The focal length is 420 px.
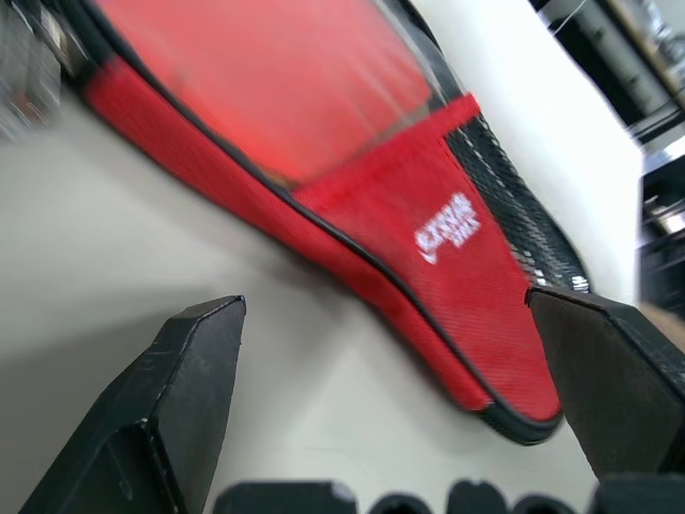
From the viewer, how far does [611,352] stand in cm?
7.1

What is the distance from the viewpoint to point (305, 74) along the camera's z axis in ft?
0.510

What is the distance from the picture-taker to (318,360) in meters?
0.120

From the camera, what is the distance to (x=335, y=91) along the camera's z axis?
16.2cm

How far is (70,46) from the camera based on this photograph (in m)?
0.095

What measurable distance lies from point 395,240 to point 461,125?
8.6 centimetres

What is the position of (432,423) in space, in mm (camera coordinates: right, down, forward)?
(30, 53, 137)

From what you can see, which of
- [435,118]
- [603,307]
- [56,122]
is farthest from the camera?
[435,118]

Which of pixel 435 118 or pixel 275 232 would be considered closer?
pixel 275 232

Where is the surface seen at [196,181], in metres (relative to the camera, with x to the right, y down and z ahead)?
(-0.039, -0.022, 0.111)

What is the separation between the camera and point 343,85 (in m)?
0.167

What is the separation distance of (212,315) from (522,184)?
0.585 feet

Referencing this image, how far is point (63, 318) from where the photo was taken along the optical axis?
0.087 m

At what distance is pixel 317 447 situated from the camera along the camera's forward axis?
11.0 cm

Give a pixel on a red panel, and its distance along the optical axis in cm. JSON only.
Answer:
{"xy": [428, 214], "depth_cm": 15.2}

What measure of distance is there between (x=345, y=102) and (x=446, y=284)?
0.081 m

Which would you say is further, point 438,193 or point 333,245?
point 438,193

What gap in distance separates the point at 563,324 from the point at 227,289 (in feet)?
0.268
